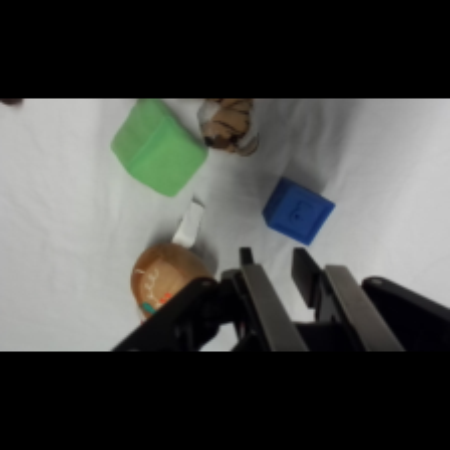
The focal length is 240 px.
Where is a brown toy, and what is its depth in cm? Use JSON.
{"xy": [228, 123], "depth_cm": 24.2}
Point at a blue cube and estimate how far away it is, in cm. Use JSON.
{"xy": [298, 211], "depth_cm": 26.0}
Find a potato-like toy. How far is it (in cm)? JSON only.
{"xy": [165, 276], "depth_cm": 26.6}
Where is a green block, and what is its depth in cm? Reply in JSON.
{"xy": [159, 147], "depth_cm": 25.2}
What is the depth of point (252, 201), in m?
0.31
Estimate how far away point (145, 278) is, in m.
0.27
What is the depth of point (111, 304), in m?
0.37
